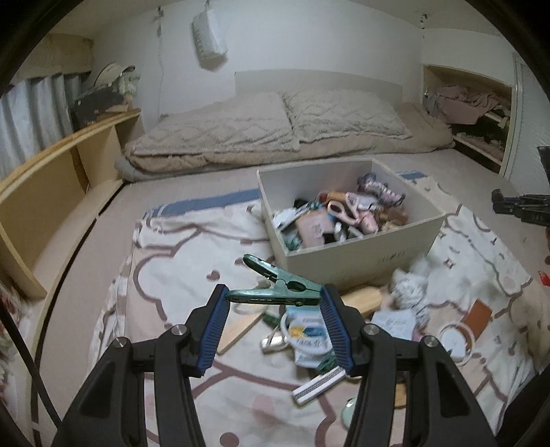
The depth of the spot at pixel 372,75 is 962 mm.
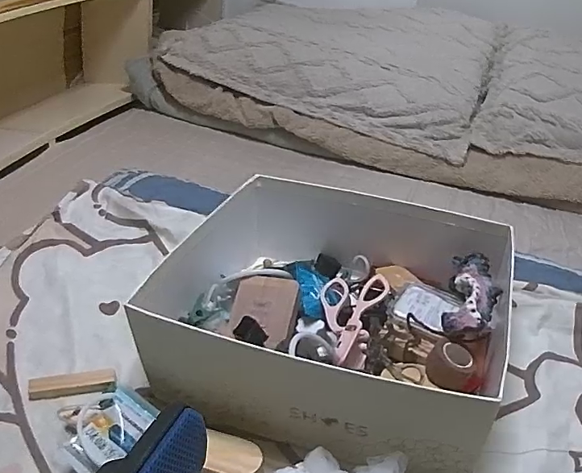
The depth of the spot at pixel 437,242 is 540 mm.
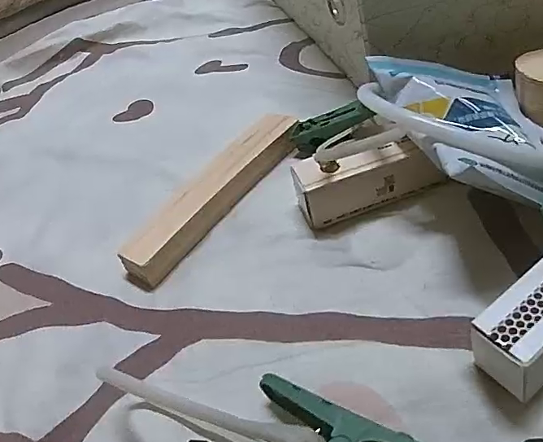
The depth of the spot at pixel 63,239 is 205 mm.
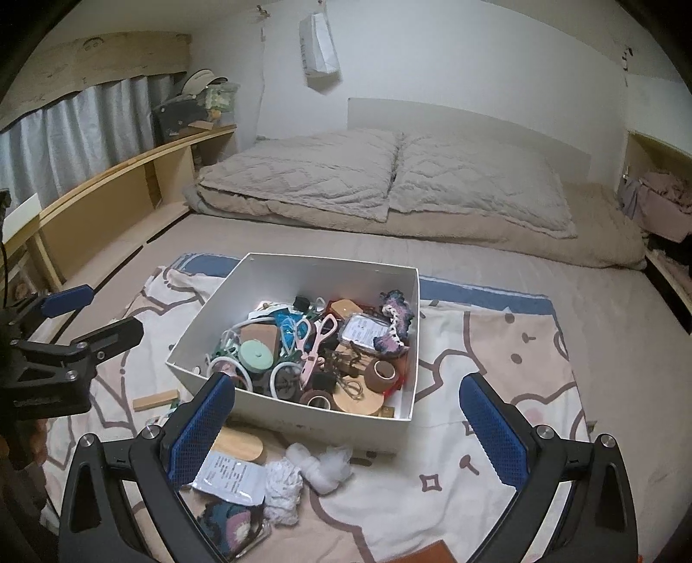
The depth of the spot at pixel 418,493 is 252 mm.
